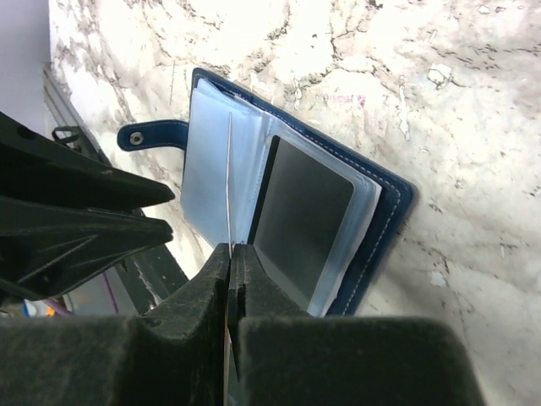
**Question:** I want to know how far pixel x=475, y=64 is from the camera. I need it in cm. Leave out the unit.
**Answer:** 11.9

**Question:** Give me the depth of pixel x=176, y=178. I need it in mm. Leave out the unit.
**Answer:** 292

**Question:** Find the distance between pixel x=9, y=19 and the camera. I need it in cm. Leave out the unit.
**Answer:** 52.1

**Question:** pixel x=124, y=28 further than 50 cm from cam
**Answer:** No

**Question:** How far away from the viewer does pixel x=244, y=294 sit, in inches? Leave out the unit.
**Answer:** 3.5

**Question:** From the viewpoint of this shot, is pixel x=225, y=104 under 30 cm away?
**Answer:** Yes

